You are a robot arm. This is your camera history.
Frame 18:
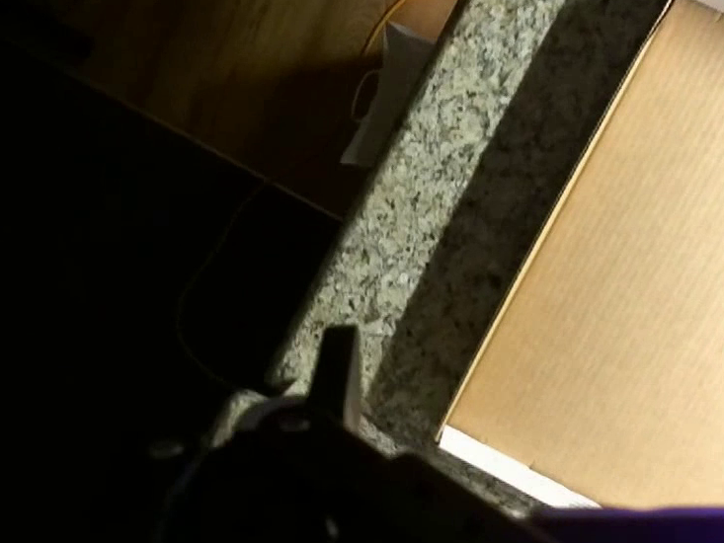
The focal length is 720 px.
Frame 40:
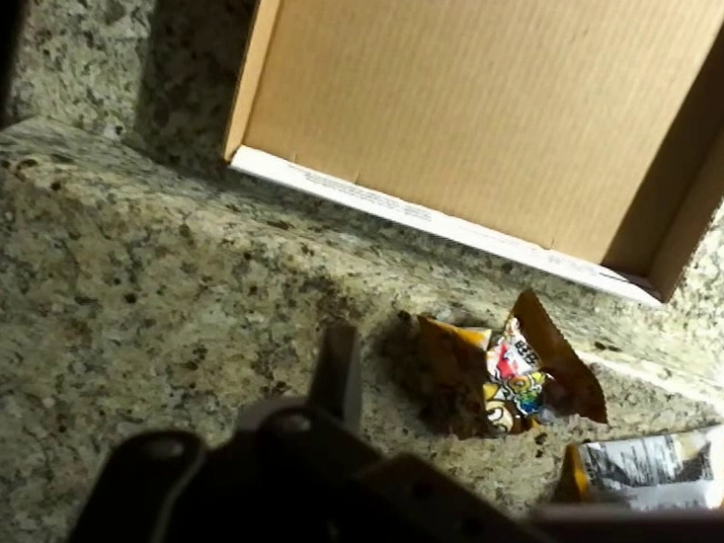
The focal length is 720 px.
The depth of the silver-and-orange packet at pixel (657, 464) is 44.1 cm.
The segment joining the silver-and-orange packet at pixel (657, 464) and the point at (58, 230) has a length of 37.9 cm.
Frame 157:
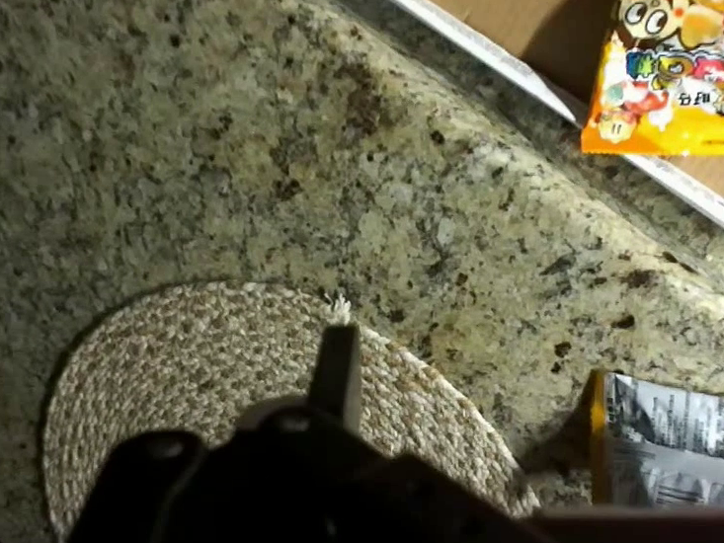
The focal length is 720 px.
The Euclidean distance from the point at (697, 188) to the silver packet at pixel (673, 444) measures 15.3 cm.
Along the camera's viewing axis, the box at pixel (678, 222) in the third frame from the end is 54.5 cm out.
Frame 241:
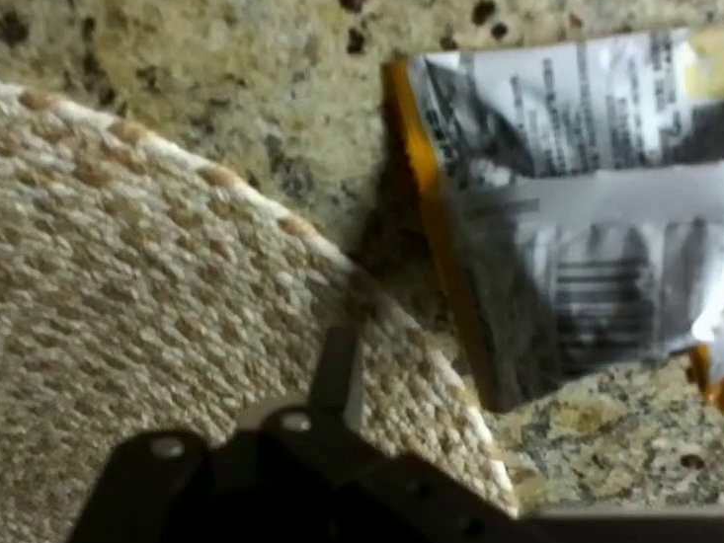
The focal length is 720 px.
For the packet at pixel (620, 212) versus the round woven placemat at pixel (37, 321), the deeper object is the round woven placemat.
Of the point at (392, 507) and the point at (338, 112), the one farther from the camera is the point at (338, 112).
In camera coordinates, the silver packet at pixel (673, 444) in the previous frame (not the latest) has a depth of 33.8 cm.
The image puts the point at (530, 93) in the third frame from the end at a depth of 48.4 cm.
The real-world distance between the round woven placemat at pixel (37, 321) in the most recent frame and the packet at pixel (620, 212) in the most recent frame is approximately 19.6 cm.
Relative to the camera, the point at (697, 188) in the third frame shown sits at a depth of 40.3 cm.
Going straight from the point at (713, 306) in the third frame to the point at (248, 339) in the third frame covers 26.0 cm.
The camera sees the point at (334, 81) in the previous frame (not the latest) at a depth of 37.3 cm.
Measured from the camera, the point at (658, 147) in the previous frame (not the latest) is 39.4 cm away.
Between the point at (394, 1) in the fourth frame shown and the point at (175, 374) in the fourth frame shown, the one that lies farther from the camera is the point at (175, 374) in the fourth frame shown.
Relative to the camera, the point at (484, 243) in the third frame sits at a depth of 36.7 cm.
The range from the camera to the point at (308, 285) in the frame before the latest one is 41.7 cm.
